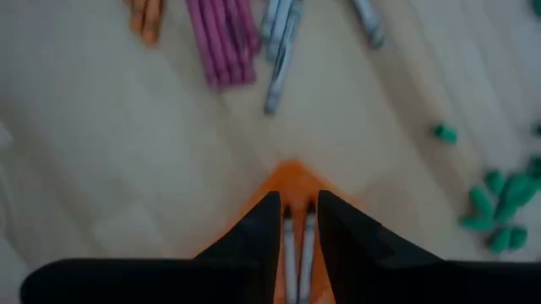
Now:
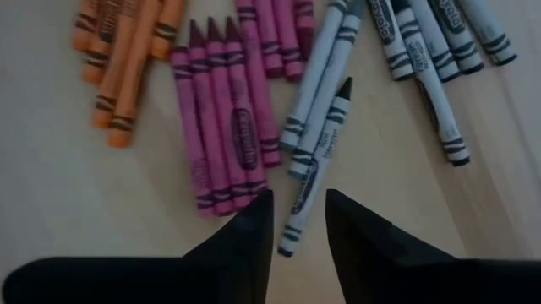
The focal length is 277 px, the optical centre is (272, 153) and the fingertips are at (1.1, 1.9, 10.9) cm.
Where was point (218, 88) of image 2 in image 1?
out of view
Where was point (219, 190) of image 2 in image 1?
[220, 68]
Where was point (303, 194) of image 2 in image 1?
[277, 68]
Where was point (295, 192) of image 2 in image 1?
[272, 70]
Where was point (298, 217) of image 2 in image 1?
[276, 85]
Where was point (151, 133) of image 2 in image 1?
[171, 34]
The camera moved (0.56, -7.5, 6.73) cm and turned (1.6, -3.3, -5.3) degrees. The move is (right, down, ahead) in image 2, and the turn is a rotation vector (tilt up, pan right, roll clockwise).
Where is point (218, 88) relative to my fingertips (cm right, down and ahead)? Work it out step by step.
Match in image 1: out of view, so can't triangulate
Depth by eye ≈ 12.8 cm
Right of the camera = (x - centre x) · depth / focal length = (218 - 272) · 12.8 / 277 = -2.5 cm
Down from the camera = (y - centre y) · depth / focal length = (88 - 153) · 12.8 / 277 = -3.0 cm
Offset = (right, down, depth) - fingertips = (-2.5, -3.0, 12.8) - (1.1, 1.9, 10.9) = (-3.6, -4.9, 1.9) cm
Between the fingers? no
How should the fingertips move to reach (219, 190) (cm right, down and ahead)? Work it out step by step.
Match in image 1: (220, 68)
Lens distortion: small
Corrected for the turn = (220, 68) rotated by (-1.6, 3.3, 5.3) degrees = (244, 73)
Shift in y = 73 - 190 = -117 px
Pixels from centre = 73 - 153 = -80 px
Depth = (focal length · move down - pixels from centre · move ahead) / shift = (277 · (-7.5) - (-80) · 6.73) / (-117) = (-2077.5 - (-538.4)) / (-117) = -1539.1 / (-117) = 13.2 cm
Right of the camera = (x - centre x) · depth / focal length = (219 - 272) · 13.2 / 277 = -2.5 cm
Down from the camera = (y - centre y) · depth / focal length = (190 - 153) · 13.2 / 277 = 1.8 cm
Offset = (right, down, depth) - fingertips = (-2.5, 1.8, 13.2) - (1.1, 1.9, 10.9) = (-3.6, -0.1, 2.3) cm
Between the fingers? no
